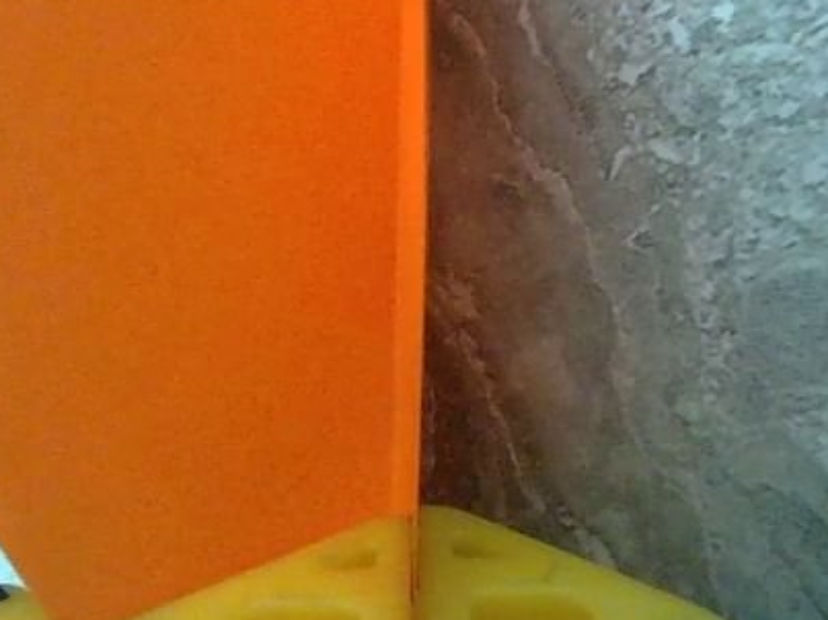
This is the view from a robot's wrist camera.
Does reaching the orange sheet located at column 87, row 11 mean moving the hand left or right?
left
please estimate depth for the orange sheet located at column 87, row 11
(in m)
0.11
